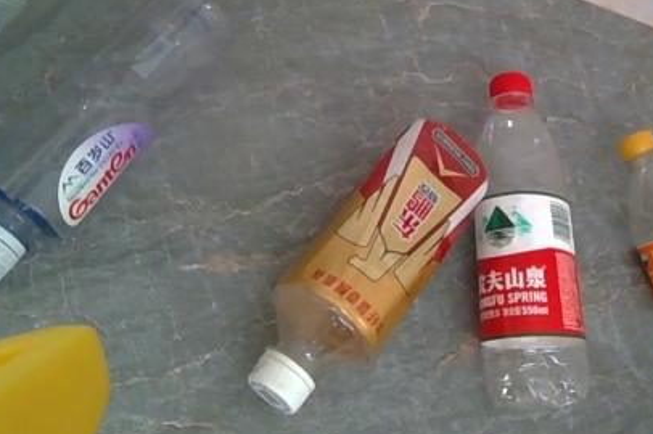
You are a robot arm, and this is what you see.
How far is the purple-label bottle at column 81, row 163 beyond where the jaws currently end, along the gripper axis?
18.8 centimetres forward.
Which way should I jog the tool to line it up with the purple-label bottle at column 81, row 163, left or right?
My answer: left.
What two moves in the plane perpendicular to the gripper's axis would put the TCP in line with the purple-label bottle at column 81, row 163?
You'd move 16.0 centimetres left and 7.4 centimetres down.
